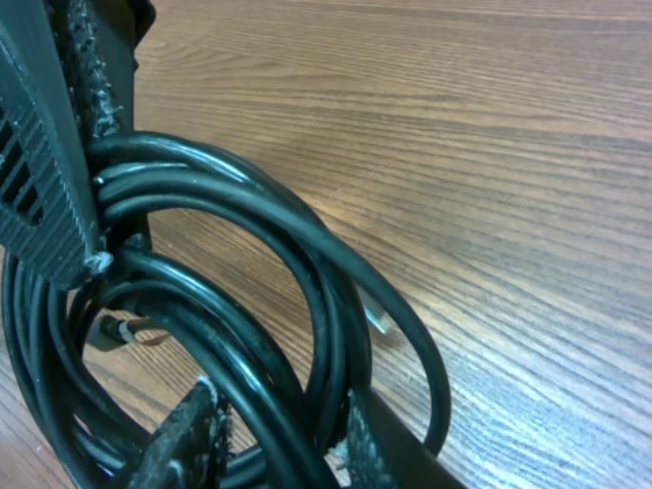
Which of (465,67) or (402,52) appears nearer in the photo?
(465,67)

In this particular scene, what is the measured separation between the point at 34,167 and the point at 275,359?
6.6cm

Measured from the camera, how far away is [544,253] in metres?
0.252

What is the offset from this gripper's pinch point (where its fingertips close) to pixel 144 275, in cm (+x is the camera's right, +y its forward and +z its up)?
(-3.4, 0.3, 2.7)

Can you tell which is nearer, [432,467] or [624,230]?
[432,467]

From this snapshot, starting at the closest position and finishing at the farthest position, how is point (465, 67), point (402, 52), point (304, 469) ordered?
point (304, 469) → point (465, 67) → point (402, 52)

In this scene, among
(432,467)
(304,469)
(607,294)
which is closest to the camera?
(432,467)

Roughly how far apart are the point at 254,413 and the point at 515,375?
0.573 ft

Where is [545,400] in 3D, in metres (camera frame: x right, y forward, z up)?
(0.103, 0.215, -0.073)

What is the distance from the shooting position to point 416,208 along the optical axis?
0.292 metres

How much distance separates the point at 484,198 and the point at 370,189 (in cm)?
7.4

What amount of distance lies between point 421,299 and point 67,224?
0.670ft

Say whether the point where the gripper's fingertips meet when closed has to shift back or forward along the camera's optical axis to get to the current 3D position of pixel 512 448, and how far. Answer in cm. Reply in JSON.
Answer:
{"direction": "forward", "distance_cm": 11.3}

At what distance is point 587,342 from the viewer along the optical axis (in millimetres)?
222

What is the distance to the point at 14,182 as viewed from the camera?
0.306ft

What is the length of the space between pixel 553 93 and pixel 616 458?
0.227 m

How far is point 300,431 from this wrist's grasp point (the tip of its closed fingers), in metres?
0.006

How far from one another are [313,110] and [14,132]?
0.303 m

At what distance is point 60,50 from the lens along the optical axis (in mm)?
97

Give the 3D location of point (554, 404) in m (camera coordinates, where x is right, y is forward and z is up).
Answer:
(0.106, 0.213, -0.074)

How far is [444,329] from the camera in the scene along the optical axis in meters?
0.245

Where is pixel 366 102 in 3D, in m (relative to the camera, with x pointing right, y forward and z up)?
(0.032, 0.359, 0.115)

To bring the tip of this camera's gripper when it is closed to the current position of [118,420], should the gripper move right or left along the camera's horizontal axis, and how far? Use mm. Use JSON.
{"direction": "left", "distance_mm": 47}

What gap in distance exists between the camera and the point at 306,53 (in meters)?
0.418

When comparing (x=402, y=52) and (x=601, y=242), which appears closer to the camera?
(x=601, y=242)

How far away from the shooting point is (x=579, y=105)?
29.8 cm

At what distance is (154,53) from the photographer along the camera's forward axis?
515 mm
